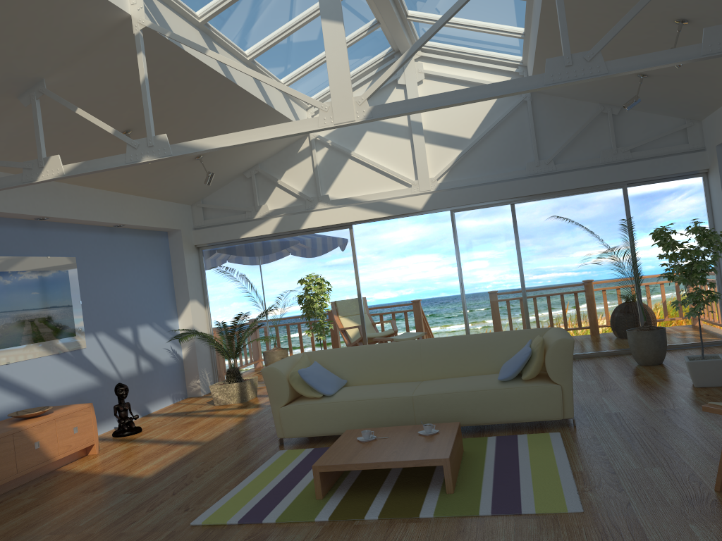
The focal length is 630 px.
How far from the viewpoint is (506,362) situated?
15.9 ft

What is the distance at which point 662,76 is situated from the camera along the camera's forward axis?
5953 mm

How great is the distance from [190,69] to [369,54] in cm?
294

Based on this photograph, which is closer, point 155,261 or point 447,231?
point 155,261

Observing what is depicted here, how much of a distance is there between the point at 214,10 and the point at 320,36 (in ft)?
5.36

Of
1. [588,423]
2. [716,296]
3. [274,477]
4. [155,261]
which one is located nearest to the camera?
[274,477]

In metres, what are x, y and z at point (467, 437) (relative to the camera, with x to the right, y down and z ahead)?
(0.79, 1.23, 4.60)

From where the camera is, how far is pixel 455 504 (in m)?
3.28

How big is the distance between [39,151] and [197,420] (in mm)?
3238

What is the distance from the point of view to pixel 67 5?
3.91m

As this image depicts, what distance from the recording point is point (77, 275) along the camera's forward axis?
6.43 m

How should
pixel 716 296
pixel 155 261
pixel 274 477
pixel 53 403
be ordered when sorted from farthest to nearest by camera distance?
1. pixel 155 261
2. pixel 53 403
3. pixel 716 296
4. pixel 274 477

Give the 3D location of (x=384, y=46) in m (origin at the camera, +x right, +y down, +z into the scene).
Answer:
(0.29, -2.74, 7.62)

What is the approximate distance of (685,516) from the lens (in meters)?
2.83

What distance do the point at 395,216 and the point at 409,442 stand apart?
172 inches

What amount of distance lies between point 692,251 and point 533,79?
252 cm

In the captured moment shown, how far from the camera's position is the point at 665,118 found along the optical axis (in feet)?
23.7

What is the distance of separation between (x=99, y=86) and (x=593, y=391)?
4.88 meters

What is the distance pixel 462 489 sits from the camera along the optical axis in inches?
137

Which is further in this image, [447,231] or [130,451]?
[447,231]

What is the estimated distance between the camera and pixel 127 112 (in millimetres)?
5454

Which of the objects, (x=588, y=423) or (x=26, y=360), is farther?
(x=26, y=360)

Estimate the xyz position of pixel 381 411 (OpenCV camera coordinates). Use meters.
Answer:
(0.16, 1.07, 4.77)
